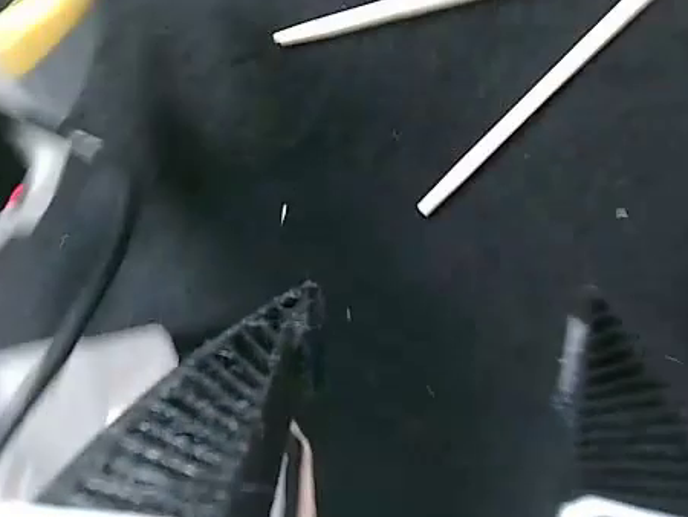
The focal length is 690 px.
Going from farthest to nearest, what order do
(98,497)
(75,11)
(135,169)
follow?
1. (135,169)
2. (75,11)
3. (98,497)

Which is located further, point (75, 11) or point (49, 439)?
point (49, 439)

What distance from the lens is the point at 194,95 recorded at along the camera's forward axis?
0.26 metres

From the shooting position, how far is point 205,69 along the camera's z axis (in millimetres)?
257

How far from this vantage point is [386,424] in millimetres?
244

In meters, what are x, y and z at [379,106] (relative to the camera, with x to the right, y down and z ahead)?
(0.013, -0.053, 0.239)

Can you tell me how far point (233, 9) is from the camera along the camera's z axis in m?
0.25

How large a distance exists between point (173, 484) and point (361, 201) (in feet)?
0.54

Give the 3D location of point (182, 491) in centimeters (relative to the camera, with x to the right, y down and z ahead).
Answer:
(-2.0, 2.8, 8.8)

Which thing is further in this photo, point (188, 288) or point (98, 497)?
point (188, 288)

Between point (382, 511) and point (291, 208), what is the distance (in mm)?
111

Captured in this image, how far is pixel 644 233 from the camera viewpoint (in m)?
0.22

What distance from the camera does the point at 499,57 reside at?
22.7 centimetres

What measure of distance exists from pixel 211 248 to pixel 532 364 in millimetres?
123

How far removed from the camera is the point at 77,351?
0.906 ft

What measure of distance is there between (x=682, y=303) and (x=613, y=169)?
1.89 inches

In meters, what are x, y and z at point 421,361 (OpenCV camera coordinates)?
(0.027, 0.036, 0.240)

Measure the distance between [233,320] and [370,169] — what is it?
2.99 inches

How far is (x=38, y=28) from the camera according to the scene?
20.6cm

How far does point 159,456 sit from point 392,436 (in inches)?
6.33

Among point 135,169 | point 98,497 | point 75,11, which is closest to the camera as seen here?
point 98,497

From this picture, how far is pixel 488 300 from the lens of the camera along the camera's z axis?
0.23 m
